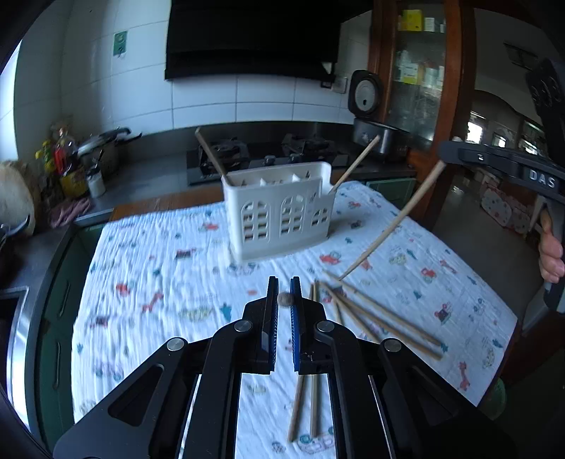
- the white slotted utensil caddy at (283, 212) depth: 13.5 in.
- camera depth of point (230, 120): 39.9 in.
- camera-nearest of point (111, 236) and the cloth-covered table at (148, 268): The cloth-covered table at (148, 268).
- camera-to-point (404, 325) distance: 10.7 in.
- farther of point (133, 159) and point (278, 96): Point (278, 96).
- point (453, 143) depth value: 5.0 in.
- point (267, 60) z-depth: 33.1 in.
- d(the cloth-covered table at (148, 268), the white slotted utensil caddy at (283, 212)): 10.4 in.
